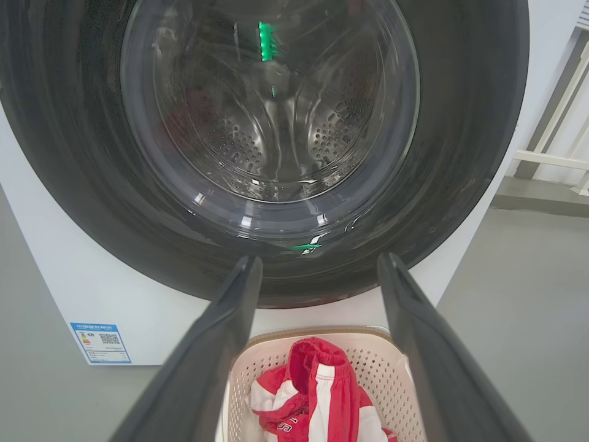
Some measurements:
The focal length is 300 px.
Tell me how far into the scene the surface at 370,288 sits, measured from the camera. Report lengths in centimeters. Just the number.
40.3
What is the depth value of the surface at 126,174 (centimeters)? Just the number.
32.6
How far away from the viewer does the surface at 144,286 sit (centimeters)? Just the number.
43.8
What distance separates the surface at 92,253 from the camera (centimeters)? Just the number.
40.2
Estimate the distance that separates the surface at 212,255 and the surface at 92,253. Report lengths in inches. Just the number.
6.4
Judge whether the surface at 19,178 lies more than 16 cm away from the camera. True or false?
True
